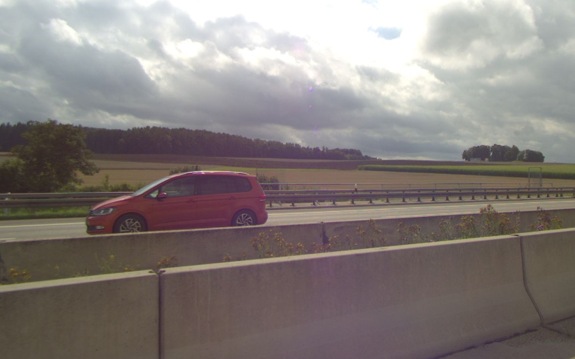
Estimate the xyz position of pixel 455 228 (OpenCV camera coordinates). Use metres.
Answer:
(2.57, 0.73, 6.35)

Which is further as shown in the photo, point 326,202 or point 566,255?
point 326,202

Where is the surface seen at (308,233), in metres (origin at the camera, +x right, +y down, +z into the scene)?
(0.29, 0.67, 5.61)

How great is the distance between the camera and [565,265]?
4.55 m

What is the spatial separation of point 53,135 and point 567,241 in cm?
3899

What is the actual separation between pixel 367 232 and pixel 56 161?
3578 cm

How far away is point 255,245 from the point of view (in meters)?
5.17

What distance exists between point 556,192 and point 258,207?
3319 cm

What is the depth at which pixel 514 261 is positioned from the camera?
4.16m

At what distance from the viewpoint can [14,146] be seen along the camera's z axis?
114 feet

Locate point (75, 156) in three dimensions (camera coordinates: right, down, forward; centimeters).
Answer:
(-1752, -184, 3708)

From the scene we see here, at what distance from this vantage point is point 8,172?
49101mm

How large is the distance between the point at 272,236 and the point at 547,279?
295 cm

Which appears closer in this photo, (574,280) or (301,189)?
(574,280)

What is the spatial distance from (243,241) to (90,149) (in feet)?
124

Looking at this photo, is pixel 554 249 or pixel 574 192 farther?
pixel 574 192

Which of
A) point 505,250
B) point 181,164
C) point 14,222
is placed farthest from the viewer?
point 181,164

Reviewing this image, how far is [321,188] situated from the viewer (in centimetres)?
1271

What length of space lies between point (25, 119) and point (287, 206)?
32939mm

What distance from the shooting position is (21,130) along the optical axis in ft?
121

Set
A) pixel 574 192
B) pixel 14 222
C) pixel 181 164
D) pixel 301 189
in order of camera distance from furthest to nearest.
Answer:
pixel 181 164
pixel 574 192
pixel 14 222
pixel 301 189

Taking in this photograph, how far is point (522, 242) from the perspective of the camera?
424 centimetres

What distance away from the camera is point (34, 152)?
35533mm
